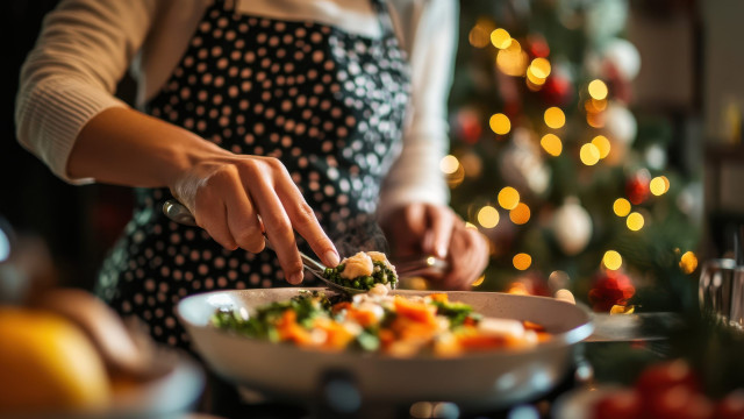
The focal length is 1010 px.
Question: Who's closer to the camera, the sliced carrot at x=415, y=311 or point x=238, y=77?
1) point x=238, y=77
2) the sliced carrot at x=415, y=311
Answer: 2

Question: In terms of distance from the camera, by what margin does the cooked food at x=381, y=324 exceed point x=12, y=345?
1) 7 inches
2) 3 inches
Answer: 1

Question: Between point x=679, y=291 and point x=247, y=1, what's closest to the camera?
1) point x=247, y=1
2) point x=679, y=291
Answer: 2

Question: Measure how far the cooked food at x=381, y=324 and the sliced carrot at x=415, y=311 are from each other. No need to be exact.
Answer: 1 inch.

